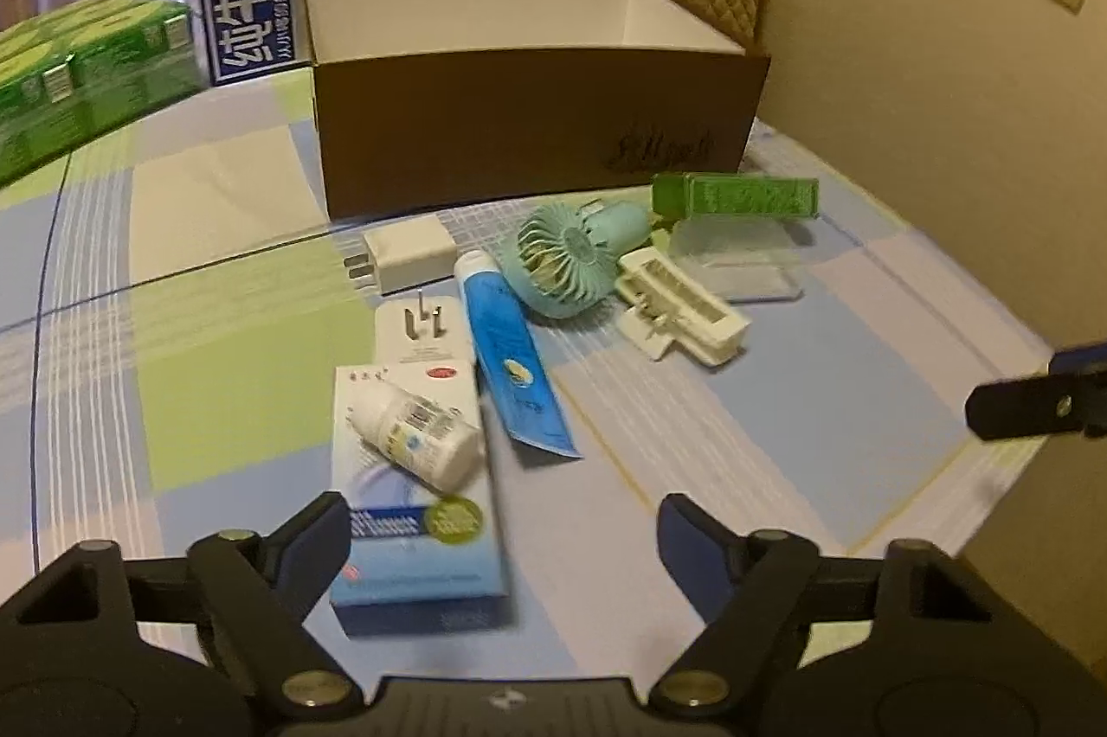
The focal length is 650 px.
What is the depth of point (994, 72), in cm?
69.4
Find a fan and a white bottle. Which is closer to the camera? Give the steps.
Fan: pixel (567, 260), depth ≈ 35.5 cm
White bottle: pixel (420, 433), depth ≈ 23.6 cm
Depths: 23.6 < 35.5
Answer: white bottle
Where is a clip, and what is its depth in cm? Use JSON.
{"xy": [684, 312], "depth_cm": 35.3}
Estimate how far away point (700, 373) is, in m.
0.359
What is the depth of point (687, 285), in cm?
37.1
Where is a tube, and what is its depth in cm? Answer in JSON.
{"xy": [515, 360], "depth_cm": 33.9}
